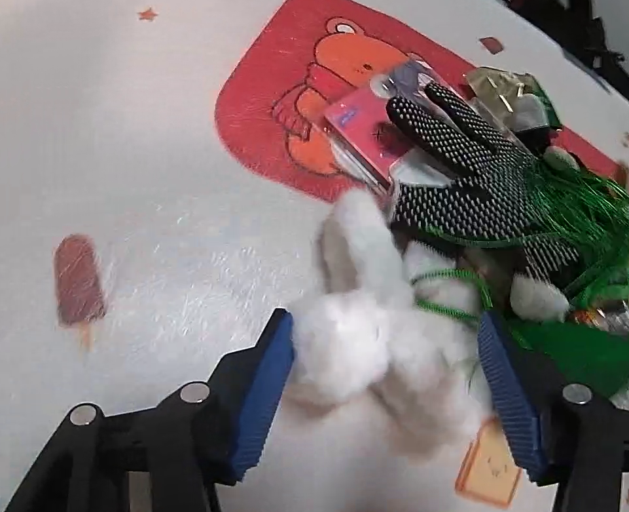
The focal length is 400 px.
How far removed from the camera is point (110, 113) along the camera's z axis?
0.17 metres

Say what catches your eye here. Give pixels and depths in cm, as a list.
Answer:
- black dotted glove (466, 169): 19.0 cm
- table (60, 103): 16.2 cm
- pink packet (368, 130): 20.9 cm

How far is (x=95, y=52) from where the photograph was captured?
17.6cm

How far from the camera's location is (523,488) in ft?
0.55

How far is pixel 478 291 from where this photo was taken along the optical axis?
0.18 metres

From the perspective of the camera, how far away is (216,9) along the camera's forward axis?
215mm

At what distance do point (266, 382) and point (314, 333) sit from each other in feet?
0.12

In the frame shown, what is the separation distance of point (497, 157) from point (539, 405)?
0.17 meters

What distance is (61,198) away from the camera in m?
0.15

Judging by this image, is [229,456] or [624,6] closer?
[229,456]

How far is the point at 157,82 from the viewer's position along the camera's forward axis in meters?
0.18

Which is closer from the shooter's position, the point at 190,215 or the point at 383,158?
the point at 190,215

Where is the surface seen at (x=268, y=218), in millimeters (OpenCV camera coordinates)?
(-21, -16, 180)

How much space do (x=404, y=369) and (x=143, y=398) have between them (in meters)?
0.10

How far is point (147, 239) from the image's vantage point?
15.9 centimetres

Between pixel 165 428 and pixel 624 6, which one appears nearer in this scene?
pixel 165 428

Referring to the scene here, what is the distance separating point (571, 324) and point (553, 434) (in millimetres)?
119

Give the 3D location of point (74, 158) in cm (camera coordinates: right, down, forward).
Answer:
(-11.2, -4.0, 15.7)
